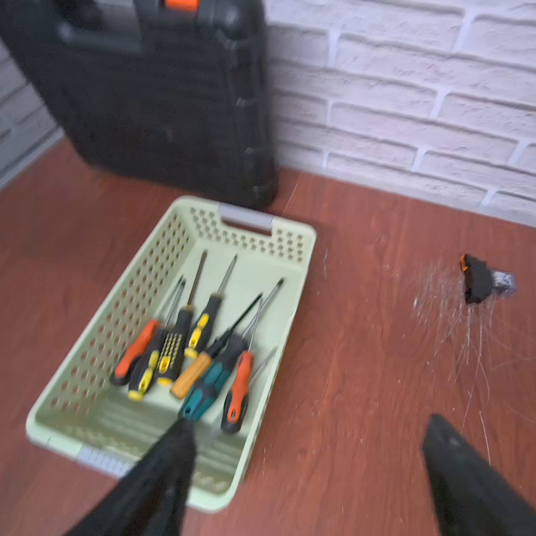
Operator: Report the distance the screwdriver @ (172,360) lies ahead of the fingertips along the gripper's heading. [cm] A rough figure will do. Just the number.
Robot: 22
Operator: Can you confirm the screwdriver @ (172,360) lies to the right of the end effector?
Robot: no
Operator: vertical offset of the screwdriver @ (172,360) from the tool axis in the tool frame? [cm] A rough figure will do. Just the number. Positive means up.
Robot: -18
